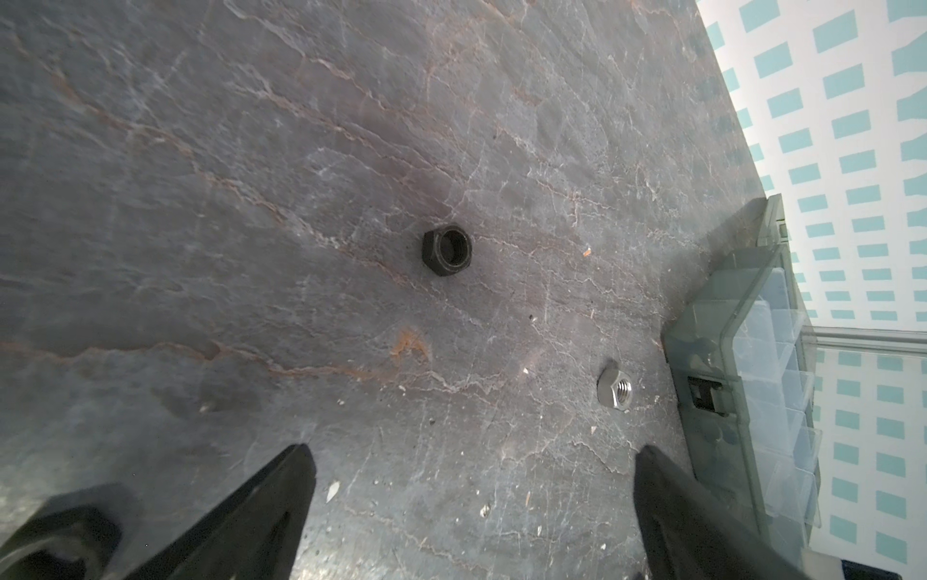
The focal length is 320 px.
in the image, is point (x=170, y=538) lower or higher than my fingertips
Lower.

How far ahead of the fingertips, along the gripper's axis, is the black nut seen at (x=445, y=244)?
Roughly 3.2 inches.

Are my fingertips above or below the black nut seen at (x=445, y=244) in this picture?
Below.

